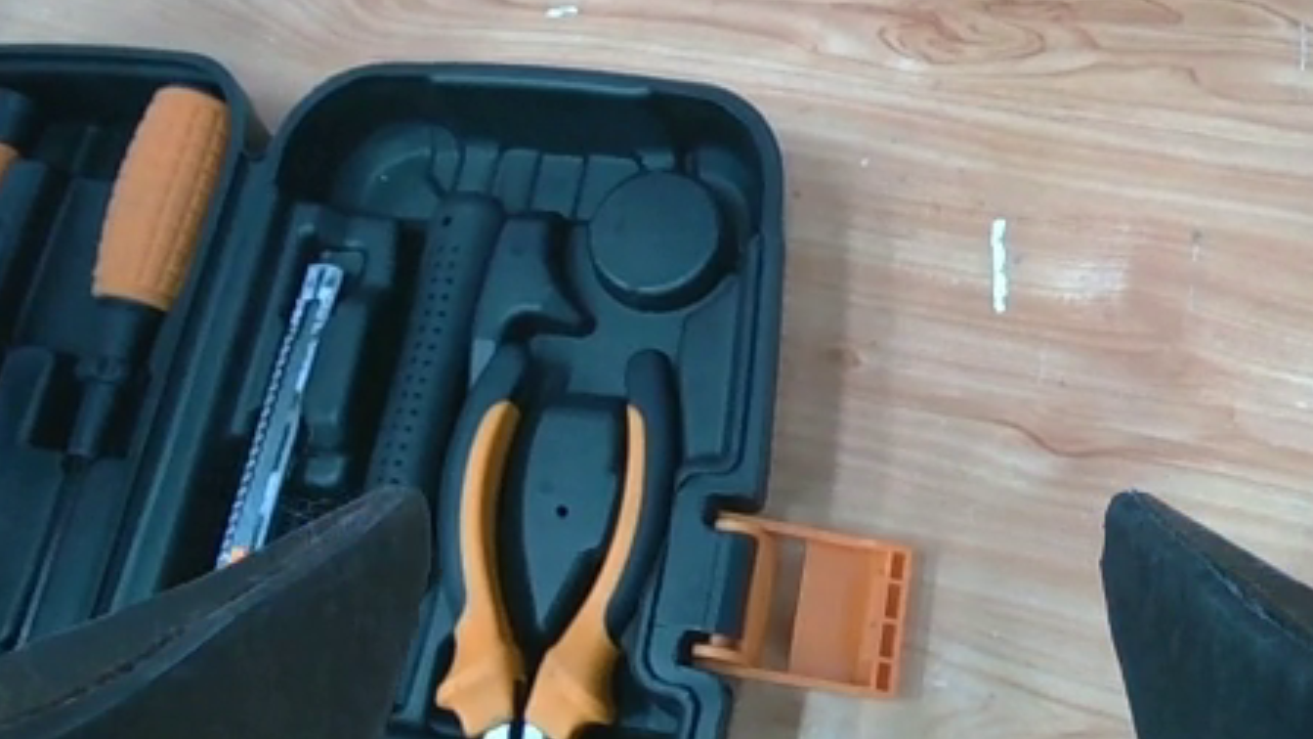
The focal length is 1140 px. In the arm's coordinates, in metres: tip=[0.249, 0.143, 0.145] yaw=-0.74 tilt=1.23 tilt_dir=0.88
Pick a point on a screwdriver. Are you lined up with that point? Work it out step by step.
Screwdriver: at (150, 227)
Where the gripper would land if lowered straight down: (856, 647)
Offset right in the picture ≈ -0.185 m
Offset up in the picture ≈ 0.108 m
Picture right, in the arm's axes = (cos(yaw), sin(yaw)) = (cos(-0.74), sin(-0.74)) = (0.738, -0.674)
Picture up, in the arm's axes = (-sin(yaw), cos(yaw)) = (0.674, 0.738)
Move = offset right × picture right + offset up × picture up = -0.185 × (0.738, -0.674) + 0.108 × (0.674, 0.738) = (-0.064, 0.204) m
New position = tip + move = (0.249, 0.143) + (-0.064, 0.204) = (0.185, 0.347) m
Length of the move = √((-0.064)² + 0.204²) = 0.214 m
Lined up (within 0.02 m)? 0.214 ≥ 0.02, so no
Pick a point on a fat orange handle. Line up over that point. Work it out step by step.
Fat orange handle: at (177, 153)
Where the gripper would land if lowered straight down: (856, 647)
Offset right in the picture ≈ -0.182 m
Offset up in the picture ≈ 0.129 m
Picture right, in the arm's axes = (cos(yaw), sin(yaw)) = (cos(-0.74), sin(-0.74)) = (0.738, -0.674)
Picture up, in the arm's axes = (-sin(yaw), cos(yaw)) = (0.674, 0.738)
Move = offset right × picture right + offset up × picture up = -0.182 × (0.738, -0.674) + 0.129 × (0.674, 0.738) = (-0.047, 0.218) m
New position = tip + move = (0.249, 0.143) + (-0.047, 0.218) = (0.202, 0.361) m
Length of the move = √((-0.047)² + 0.218²) = 0.223 m
Lined up to begin with (within 0.02 m)? 0.223 ≥ 0.02, so no
